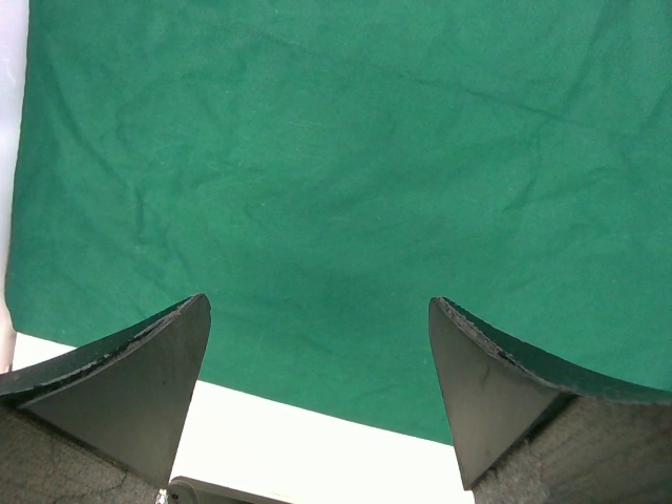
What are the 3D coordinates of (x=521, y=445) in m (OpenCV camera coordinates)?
(0.035, 0.035, 0.076)

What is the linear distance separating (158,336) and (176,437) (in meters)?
0.036

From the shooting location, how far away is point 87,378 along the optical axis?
77 mm

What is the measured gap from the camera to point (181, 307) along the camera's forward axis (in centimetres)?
12.7

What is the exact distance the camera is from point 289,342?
358 mm

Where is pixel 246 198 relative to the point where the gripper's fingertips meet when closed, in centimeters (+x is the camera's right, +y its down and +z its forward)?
(-6.6, -6.4, 18.6)

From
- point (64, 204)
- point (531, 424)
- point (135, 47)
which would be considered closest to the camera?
point (531, 424)

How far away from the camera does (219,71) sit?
0.317m

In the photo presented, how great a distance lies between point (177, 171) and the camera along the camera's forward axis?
0.332 m

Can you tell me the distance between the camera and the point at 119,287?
13.81 inches

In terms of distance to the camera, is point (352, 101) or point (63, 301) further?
point (63, 301)

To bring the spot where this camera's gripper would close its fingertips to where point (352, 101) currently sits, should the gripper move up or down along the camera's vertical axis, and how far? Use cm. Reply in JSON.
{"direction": "up", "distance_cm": 13.8}

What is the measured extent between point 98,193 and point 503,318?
0.354 m

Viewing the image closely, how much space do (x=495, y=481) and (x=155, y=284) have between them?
0.321 m

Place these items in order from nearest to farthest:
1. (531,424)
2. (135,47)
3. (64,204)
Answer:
(531,424) → (135,47) → (64,204)

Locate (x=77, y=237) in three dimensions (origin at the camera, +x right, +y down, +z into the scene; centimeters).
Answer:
(-21.6, -1.6, 34.4)

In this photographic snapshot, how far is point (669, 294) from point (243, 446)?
394 mm

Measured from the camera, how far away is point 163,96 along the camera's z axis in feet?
1.055

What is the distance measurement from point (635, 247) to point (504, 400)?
1.090ft

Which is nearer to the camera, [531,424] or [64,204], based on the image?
[531,424]

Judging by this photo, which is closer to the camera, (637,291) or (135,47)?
(135,47)

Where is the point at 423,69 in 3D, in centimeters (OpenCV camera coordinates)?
(6.9, -14.3, 31.4)

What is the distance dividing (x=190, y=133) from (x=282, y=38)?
0.337 ft

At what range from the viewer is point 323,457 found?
1.244 ft

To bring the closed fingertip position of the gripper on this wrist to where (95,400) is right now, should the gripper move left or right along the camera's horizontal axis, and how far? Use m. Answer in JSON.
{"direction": "left", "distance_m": 0.041}

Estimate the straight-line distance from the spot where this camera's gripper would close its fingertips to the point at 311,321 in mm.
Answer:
208

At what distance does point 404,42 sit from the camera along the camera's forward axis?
12.23 inches
